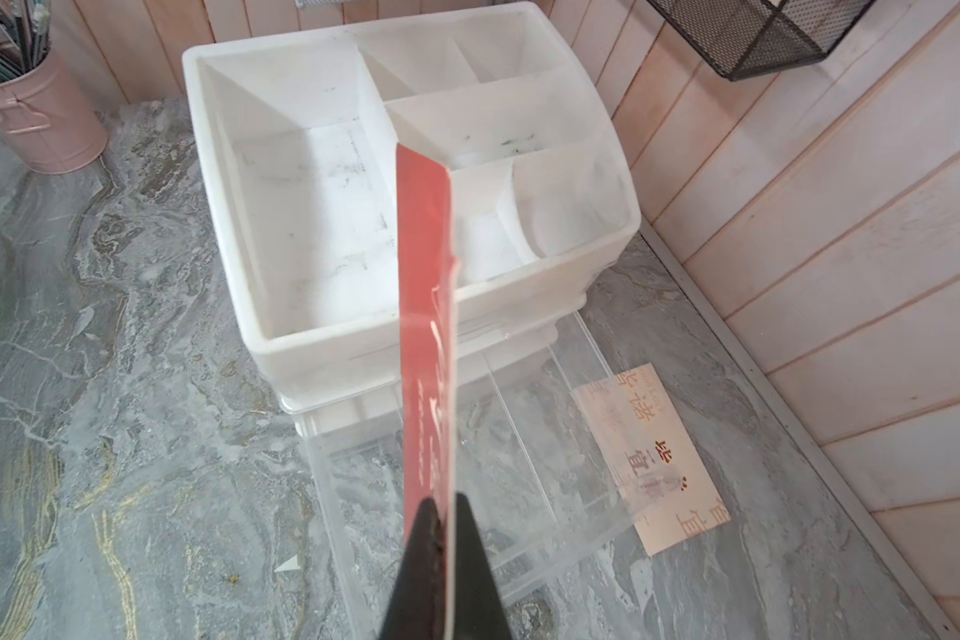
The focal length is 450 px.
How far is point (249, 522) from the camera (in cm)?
37.3
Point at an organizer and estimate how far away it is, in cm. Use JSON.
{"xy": [496, 60], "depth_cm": 32.3}
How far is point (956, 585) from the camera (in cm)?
40.4
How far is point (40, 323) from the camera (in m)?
0.438
